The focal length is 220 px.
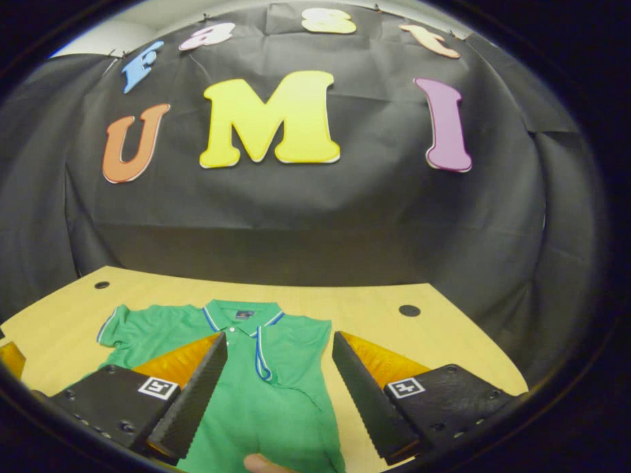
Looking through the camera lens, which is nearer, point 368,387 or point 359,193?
point 368,387

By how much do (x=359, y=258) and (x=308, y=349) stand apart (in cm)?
29.6

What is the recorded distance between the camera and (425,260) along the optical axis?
556 millimetres

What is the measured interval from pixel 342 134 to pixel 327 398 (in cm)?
57.1

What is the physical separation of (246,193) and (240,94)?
1.068ft

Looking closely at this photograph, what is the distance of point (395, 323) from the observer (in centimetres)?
41.7

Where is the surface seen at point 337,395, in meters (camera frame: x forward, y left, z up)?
(0.222, -0.043, -0.248)

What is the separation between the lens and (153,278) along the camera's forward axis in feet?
1.671

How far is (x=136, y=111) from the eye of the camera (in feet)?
1.392

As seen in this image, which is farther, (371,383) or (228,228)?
(228,228)

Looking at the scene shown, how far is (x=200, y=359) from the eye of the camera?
92 millimetres

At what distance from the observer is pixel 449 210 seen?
19.35 inches

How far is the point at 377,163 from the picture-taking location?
1.522ft

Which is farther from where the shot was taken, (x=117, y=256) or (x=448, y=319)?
(x=117, y=256)

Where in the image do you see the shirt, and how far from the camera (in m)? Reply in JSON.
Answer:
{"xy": [264, 405], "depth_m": 0.193}

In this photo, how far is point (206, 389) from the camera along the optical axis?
7.8 cm

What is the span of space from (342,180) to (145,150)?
0.584 metres

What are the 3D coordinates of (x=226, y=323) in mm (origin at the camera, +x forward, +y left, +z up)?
(360, 165, -191)
